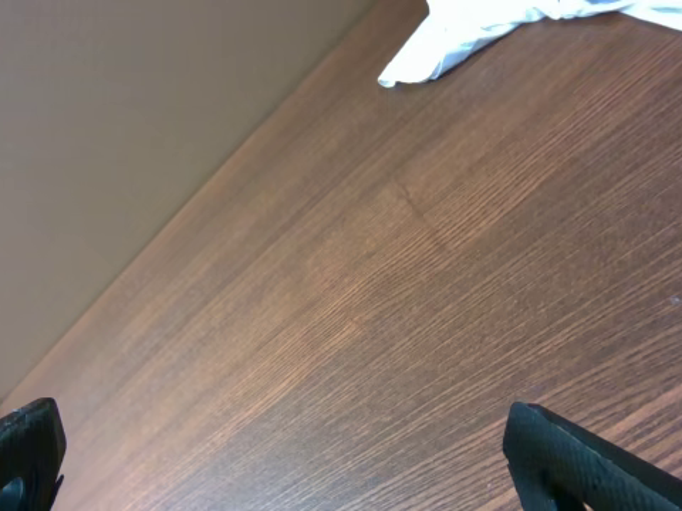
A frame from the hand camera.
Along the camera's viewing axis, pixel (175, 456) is 13.7 inches out.
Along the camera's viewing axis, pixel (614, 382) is 7.7 inches out.
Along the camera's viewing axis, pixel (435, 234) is 11.8 inches out.
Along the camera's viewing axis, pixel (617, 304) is 8.3 inches out.
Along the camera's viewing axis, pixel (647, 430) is 7.2 inches out.
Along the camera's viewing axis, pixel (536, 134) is 11.5 inches out.
